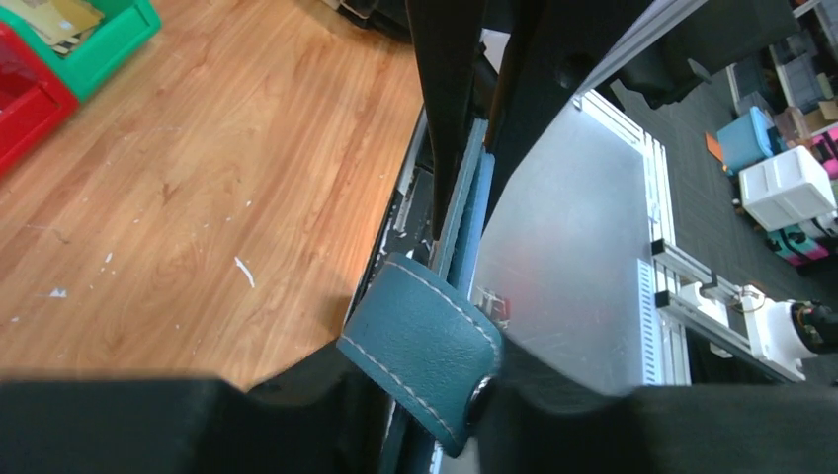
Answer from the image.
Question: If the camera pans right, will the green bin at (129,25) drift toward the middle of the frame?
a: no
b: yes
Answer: a

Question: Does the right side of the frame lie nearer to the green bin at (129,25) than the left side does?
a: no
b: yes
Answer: a

